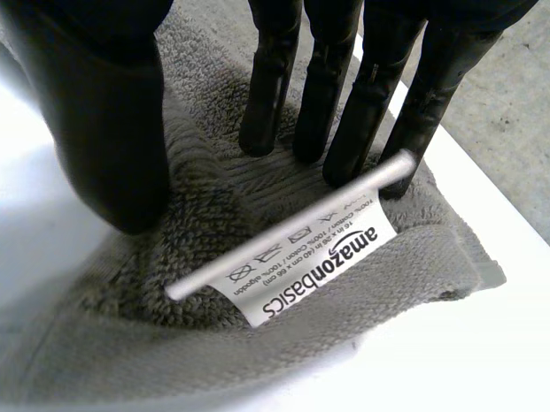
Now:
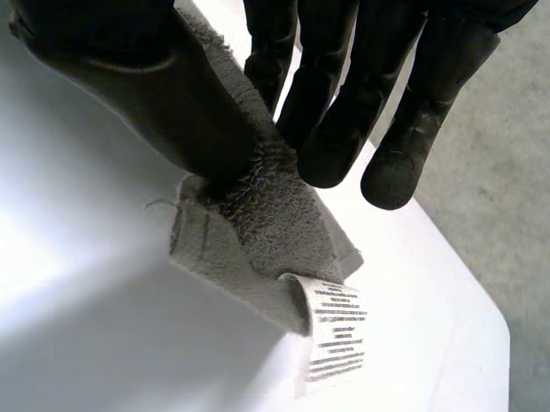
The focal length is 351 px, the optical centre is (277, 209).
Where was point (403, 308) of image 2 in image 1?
out of view
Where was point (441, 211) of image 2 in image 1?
out of view
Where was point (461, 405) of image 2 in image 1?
out of view
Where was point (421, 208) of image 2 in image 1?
[531, 227]
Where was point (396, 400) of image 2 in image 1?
out of view
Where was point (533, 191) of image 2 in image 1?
out of view
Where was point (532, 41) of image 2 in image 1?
out of view
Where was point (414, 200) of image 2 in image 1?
[522, 218]
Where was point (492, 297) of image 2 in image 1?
out of view
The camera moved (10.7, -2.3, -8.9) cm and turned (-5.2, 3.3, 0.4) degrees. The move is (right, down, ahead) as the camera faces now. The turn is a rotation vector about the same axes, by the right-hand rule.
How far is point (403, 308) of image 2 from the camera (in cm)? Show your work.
Same point in image 1: out of view, so can't triangulate
Depth ≈ 44.9 cm
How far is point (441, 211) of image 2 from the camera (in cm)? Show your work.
Same point in image 1: out of view, so can't triangulate
Depth ≈ 68.1 cm
